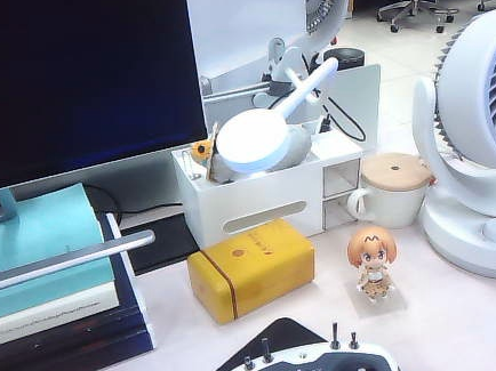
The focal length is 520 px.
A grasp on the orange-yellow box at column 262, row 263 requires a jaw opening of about 9.1 centimeters.
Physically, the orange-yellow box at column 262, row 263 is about 14.8 centimeters in length.
